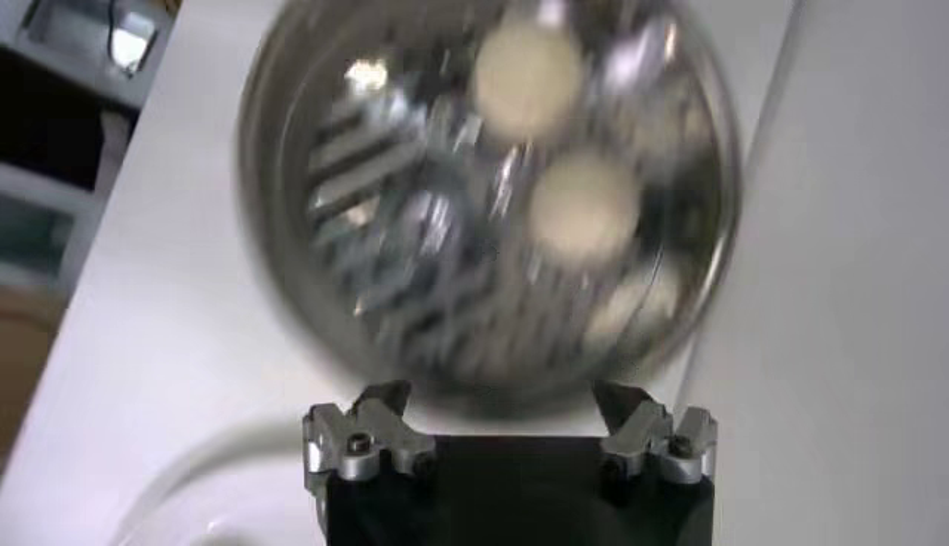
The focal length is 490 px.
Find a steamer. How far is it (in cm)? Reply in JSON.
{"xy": [371, 223], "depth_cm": 33.2}
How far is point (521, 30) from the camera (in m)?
0.302
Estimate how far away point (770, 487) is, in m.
0.545
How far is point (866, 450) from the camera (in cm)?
56.9
